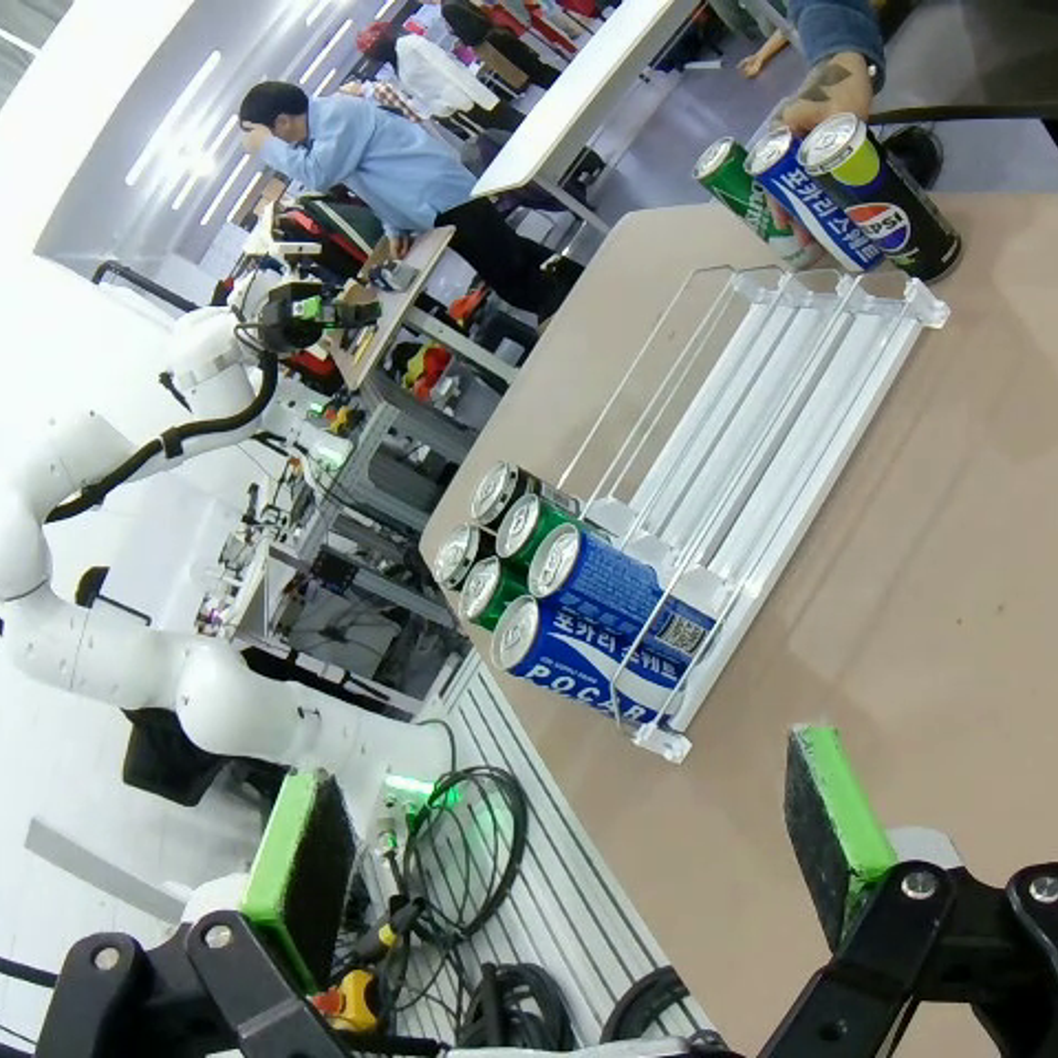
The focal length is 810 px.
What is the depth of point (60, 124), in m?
2.884
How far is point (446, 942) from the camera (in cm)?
89.8
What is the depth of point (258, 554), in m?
2.623
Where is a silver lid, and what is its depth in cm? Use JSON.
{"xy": [556, 560], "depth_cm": 51.2}
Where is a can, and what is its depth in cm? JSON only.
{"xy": [845, 159], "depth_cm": 48.6}
